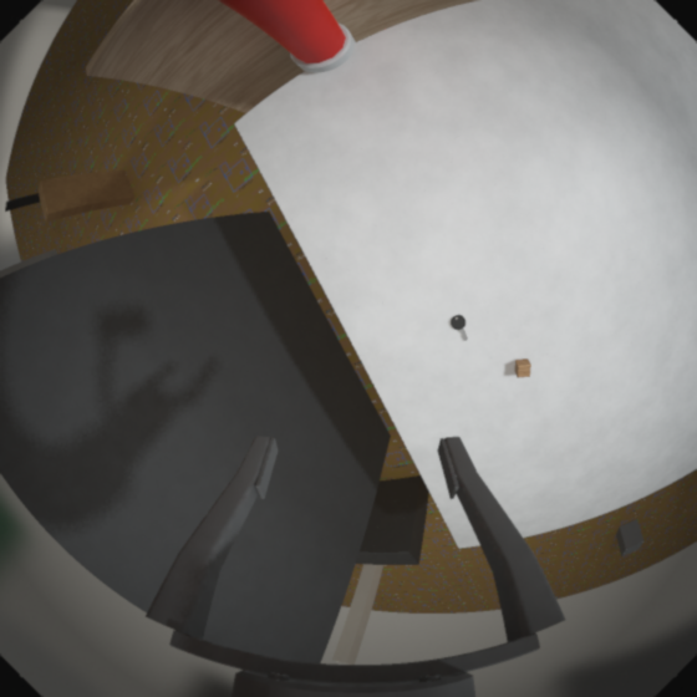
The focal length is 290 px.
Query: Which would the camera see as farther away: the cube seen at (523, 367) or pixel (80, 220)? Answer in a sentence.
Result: Pixel (80, 220), it's more distant.
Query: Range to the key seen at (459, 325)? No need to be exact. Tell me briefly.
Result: Maybe 387 millimeters.
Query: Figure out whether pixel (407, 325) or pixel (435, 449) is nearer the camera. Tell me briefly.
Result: Pixel (407, 325).
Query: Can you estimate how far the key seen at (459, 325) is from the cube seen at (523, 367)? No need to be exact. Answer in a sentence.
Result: My estimate is 116 millimeters.
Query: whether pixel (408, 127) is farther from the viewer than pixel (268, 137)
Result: No.
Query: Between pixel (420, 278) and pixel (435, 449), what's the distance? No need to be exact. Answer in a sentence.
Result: It's about 322 millimeters.
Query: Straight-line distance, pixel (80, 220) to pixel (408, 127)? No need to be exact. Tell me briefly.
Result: Close to 2421 millimeters.
